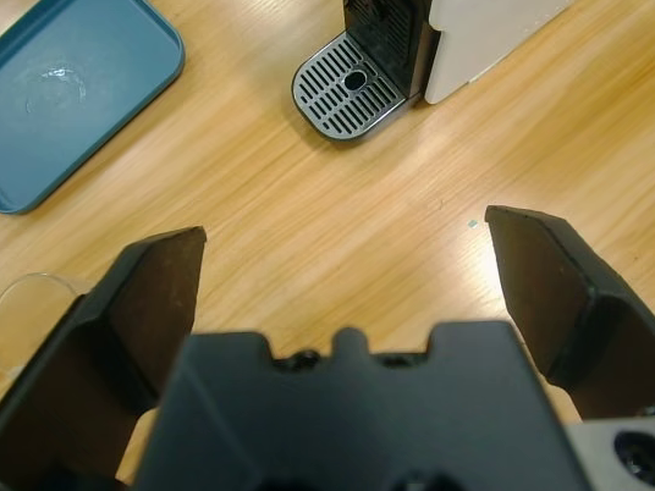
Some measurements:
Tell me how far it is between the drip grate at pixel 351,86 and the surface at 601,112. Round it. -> 22 cm
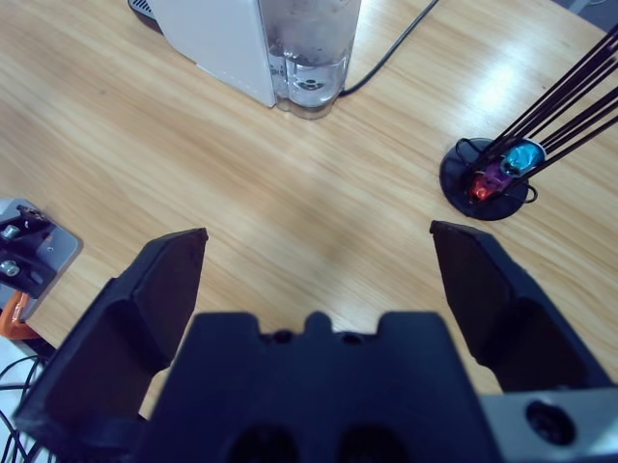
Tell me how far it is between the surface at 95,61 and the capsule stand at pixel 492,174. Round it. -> 53 cm
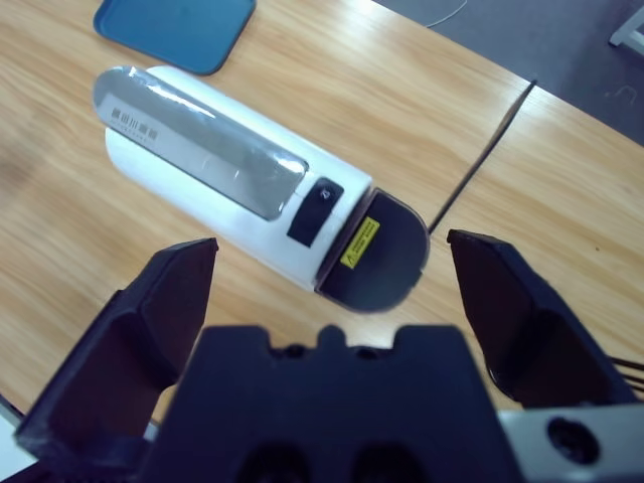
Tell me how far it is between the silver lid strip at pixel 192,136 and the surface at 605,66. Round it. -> 180 cm
